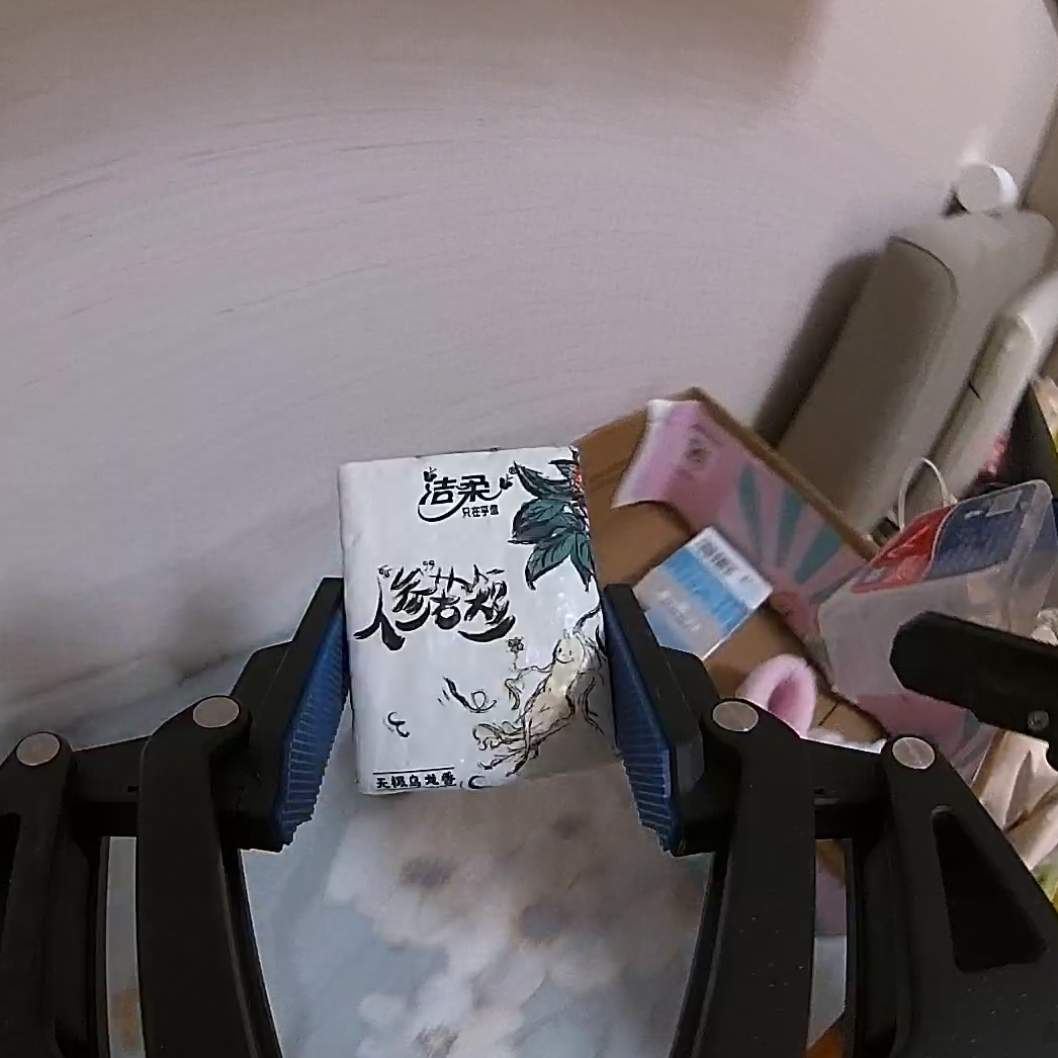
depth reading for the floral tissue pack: 4.3 in
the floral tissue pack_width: 1.7 in
